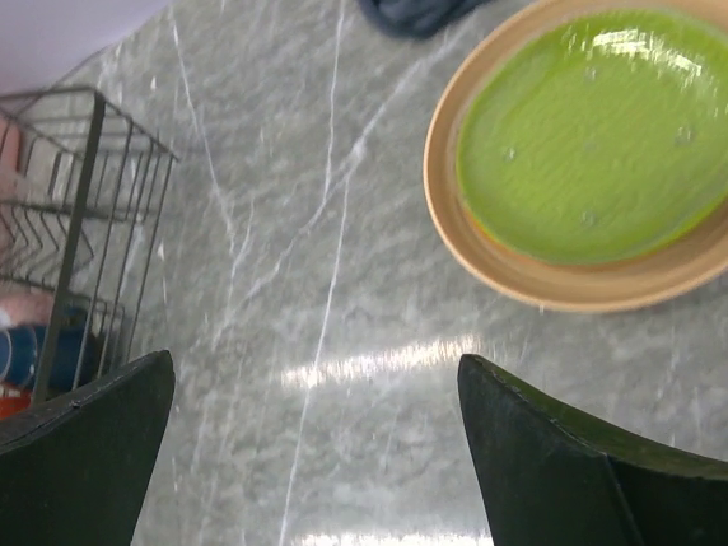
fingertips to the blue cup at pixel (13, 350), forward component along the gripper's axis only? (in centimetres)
around 16.5 cm

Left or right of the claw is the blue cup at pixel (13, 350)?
left

